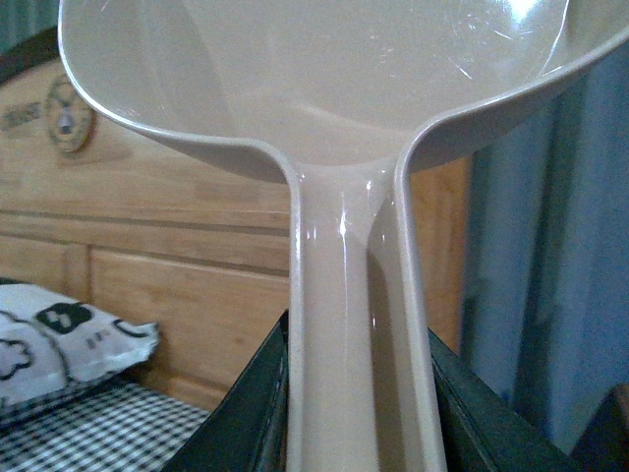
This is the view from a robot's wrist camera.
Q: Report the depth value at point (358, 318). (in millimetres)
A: ~93 millimetres
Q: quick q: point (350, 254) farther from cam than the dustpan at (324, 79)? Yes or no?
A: No
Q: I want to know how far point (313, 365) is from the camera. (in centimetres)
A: ~8.3 centimetres
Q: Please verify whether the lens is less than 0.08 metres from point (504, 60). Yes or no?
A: No
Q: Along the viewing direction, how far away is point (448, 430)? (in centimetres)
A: ~7.3 centimetres
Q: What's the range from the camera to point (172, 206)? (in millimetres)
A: ~668 millimetres
